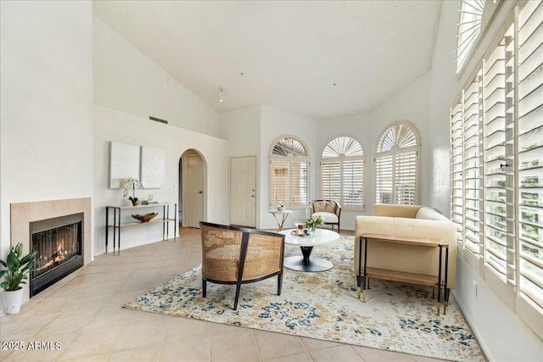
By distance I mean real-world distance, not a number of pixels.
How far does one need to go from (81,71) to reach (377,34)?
441cm

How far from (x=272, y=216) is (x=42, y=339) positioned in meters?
5.22

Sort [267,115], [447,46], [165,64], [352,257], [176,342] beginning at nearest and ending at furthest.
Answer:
[176,342]
[447,46]
[352,257]
[165,64]
[267,115]

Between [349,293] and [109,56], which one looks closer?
[349,293]

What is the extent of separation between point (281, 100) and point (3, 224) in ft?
17.9

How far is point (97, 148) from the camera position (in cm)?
433

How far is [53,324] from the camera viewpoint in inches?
86.7

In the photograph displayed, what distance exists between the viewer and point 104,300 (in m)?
2.66

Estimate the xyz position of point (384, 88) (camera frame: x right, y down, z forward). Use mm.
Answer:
(2426, -1981, 5480)

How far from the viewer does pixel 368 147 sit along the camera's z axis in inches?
262

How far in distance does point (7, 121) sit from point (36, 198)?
85 centimetres

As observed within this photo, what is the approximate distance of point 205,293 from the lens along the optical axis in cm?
275

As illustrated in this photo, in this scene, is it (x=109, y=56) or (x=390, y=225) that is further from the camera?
(x=109, y=56)

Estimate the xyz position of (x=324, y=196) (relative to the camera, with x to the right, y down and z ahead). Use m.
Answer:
(1.50, 0.43, 7.24)

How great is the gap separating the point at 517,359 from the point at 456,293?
144cm

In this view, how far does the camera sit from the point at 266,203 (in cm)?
679

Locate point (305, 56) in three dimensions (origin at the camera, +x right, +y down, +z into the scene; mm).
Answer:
(616, -2291, 4699)

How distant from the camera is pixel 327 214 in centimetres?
605

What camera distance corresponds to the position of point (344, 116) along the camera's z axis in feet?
23.1

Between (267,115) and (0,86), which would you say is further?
(267,115)

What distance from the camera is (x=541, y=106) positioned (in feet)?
3.58

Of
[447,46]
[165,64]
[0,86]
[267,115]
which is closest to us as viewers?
[0,86]

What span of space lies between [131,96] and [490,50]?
18.6ft
